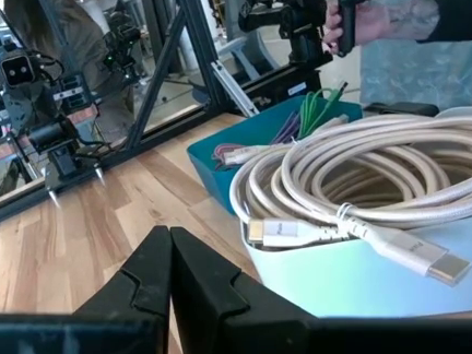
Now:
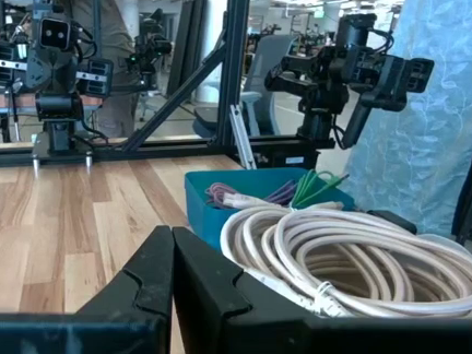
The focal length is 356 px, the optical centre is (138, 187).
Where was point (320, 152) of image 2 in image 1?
[320, 70]
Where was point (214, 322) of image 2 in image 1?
on the gripper
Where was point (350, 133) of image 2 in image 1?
[345, 38]
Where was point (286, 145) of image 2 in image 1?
[283, 78]
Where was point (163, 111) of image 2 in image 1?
[149, 98]
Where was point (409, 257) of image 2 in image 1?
[432, 142]
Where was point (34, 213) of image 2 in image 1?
[64, 241]
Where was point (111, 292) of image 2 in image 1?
on the gripper
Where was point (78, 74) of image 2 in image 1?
[55, 97]
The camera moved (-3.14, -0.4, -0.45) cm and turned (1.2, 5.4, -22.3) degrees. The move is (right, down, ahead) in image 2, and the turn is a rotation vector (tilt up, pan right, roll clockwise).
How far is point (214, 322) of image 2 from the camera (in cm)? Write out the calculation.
Same point in image 1: it moves with the camera, so can't triangulate
Depth by eye ~ 6.4 cm
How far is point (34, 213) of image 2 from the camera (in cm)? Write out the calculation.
Same point in image 1: (64, 241)
Lens distortion: small
With the camera's turn undone = (64, 241) rotated by (-1.2, -5.4, 22.3) degrees = (12, 210)
Shift in x = 12 - 34 = -22 px
Pixels from centre = 12 - 138 = -126 px
Depth = (focal length * move right - pixels from centre * move ahead) / shift = (356 * (-3.14) - (-126) * (-0.45)) / (-22) = (-1117.84 - 56.7) / (-22) = -1174.54 / (-22) = 53.4 cm
